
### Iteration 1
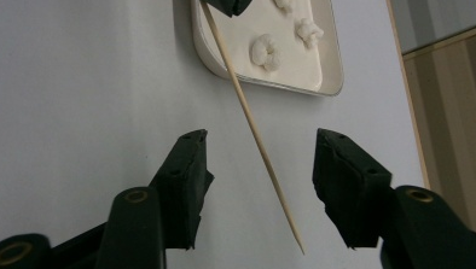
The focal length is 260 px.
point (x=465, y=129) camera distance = 117.8 centimeters
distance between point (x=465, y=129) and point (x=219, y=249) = 147.1 centimeters

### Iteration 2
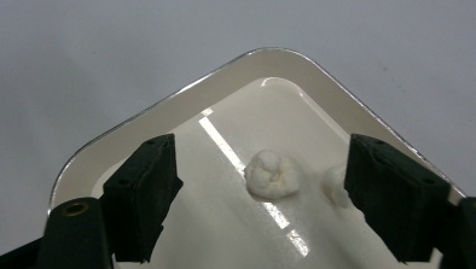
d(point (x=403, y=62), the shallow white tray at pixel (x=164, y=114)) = 15.1 centimeters
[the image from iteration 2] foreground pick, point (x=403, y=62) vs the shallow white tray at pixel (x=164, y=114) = the shallow white tray at pixel (x=164, y=114)

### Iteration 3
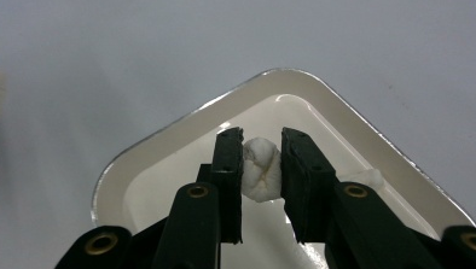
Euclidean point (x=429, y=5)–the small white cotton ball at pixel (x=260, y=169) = 22.5 centimeters

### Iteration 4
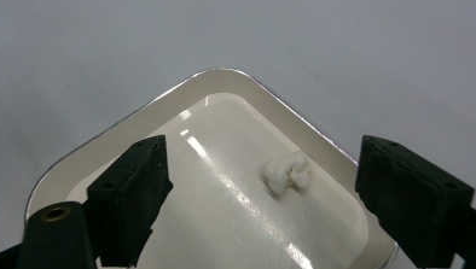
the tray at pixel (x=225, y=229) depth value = 13.9 centimeters
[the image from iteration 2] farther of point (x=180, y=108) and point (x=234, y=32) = point (x=234, y=32)
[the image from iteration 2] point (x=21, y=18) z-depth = 20.7 centimeters

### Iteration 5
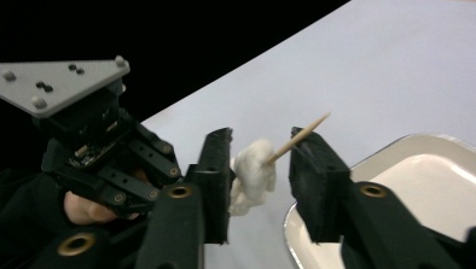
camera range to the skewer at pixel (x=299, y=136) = 9.3 centimeters
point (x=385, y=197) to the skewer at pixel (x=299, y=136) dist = 3.5 centimeters
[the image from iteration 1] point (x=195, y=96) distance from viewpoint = 15.3 centimeters
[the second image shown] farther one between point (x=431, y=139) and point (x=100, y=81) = point (x=100, y=81)
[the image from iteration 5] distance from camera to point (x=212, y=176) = 7.2 centimeters
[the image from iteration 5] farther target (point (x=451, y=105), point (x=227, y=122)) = point (x=227, y=122)
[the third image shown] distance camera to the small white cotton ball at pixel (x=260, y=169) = 9.1 centimeters
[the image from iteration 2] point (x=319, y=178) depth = 13.2 centimeters
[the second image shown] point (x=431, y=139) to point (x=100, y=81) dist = 20.1 centimeters
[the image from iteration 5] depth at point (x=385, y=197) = 6.5 centimeters
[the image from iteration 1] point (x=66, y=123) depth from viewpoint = 10.9 centimeters
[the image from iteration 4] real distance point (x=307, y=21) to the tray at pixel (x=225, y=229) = 18.6 centimeters
